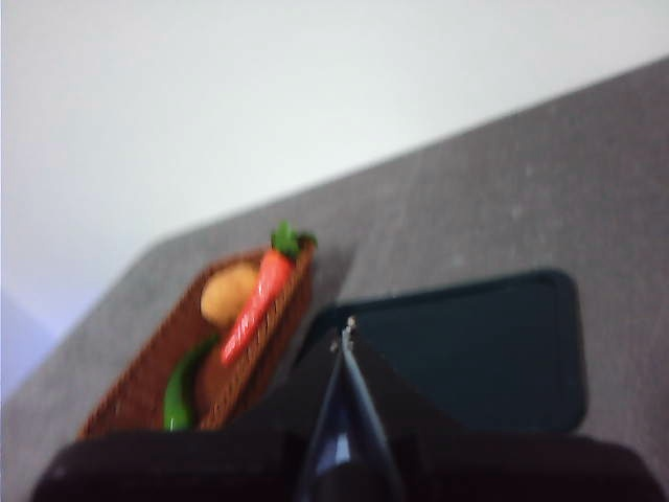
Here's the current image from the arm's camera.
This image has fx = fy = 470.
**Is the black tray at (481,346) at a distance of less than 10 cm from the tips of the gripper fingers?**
no

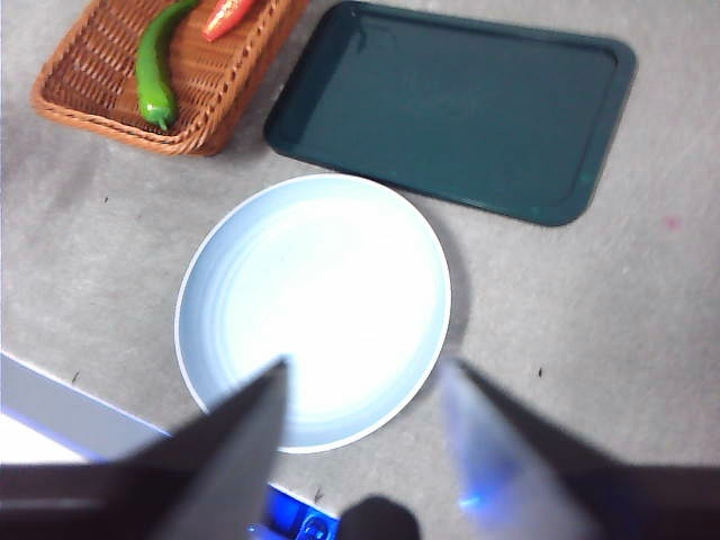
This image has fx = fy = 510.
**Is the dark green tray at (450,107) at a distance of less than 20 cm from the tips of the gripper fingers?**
no

